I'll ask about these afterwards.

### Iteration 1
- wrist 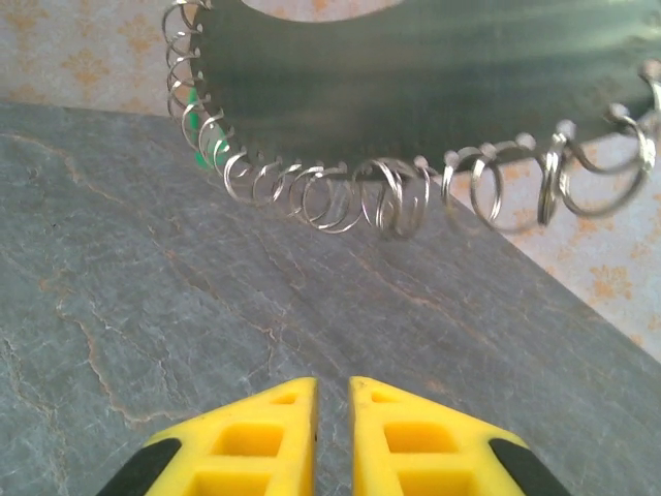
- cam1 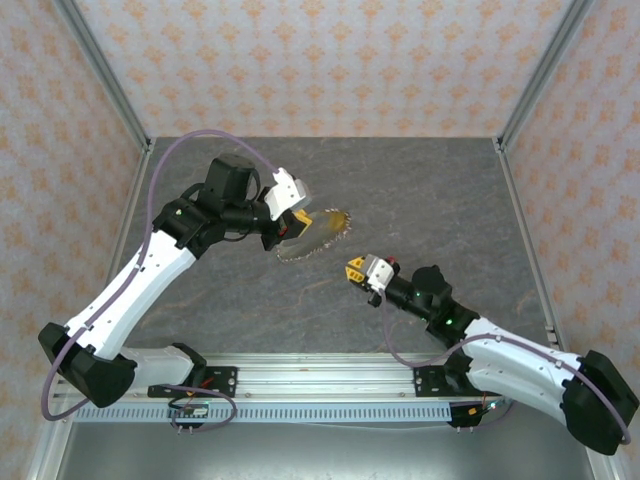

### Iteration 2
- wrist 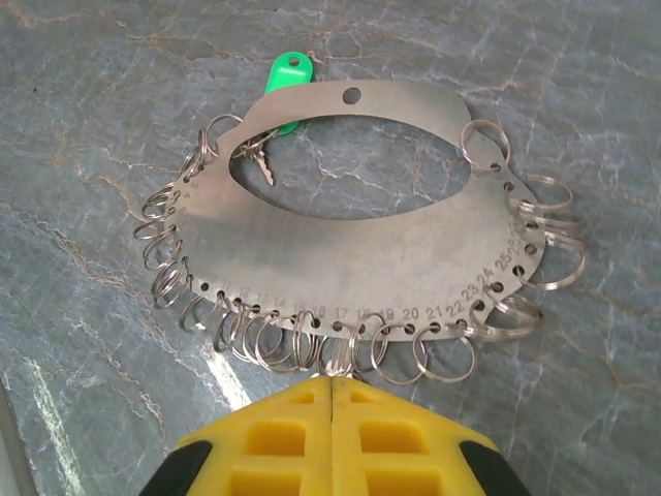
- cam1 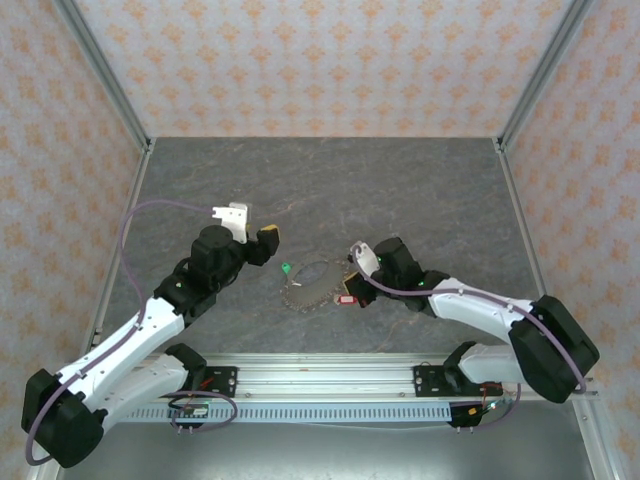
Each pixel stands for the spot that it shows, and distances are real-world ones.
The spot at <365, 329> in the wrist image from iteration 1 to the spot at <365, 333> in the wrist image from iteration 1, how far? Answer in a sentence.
The Euclidean distance from the spot at <365, 329> in the wrist image from iteration 1 to the spot at <365, 333> in the wrist image from iteration 1 measures 0.6cm.
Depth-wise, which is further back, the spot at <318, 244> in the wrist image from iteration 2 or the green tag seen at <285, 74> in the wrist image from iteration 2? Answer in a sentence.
From the camera's viewpoint, the farther of the spot at <318, 244> in the wrist image from iteration 2 and the green tag seen at <285, 74> in the wrist image from iteration 2 is the green tag seen at <285, 74> in the wrist image from iteration 2.
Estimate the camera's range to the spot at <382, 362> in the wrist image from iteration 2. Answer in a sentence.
From the lens, the spot at <382, 362> in the wrist image from iteration 2 is about 15.8cm away.
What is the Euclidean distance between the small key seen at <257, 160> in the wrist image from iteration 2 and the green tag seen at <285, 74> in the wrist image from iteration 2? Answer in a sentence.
A straight line from the small key seen at <257, 160> in the wrist image from iteration 2 to the green tag seen at <285, 74> in the wrist image from iteration 2 would be 4.9cm long.
